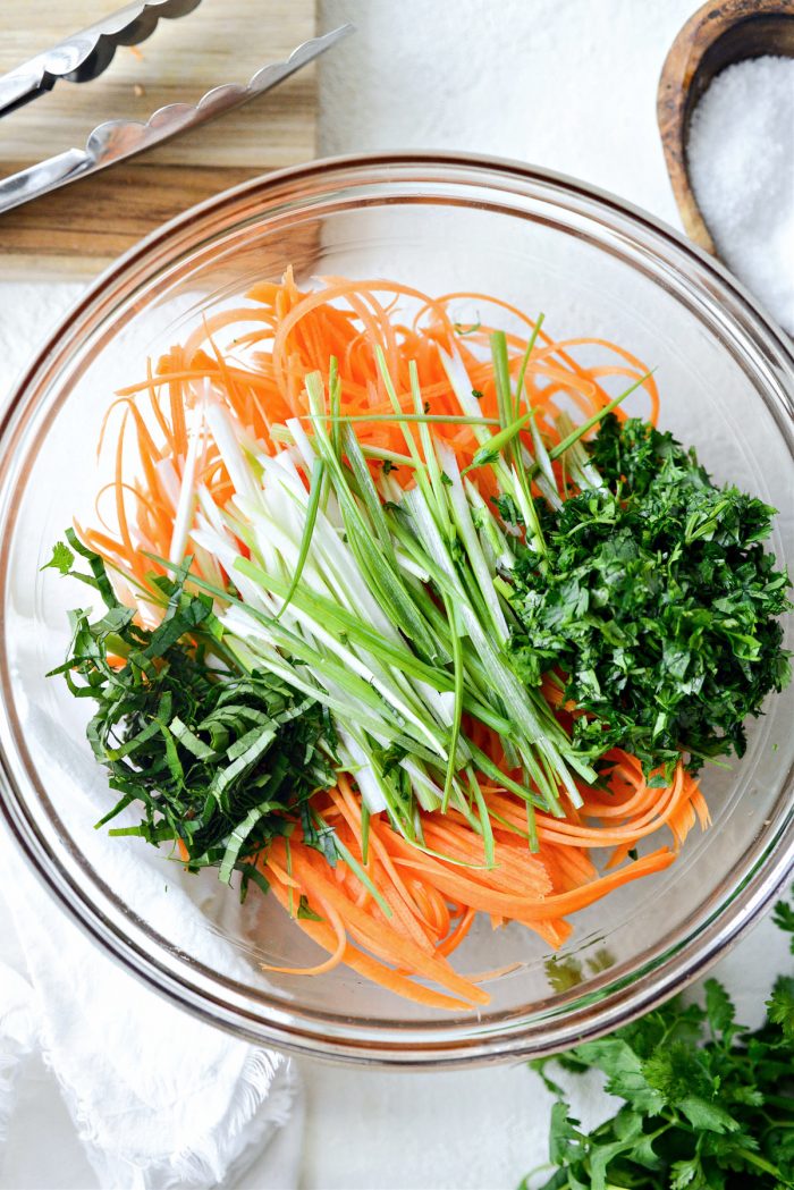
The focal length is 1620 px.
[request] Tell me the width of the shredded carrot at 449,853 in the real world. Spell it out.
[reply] six inches
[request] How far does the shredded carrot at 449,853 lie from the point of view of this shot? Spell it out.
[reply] seventeen inches
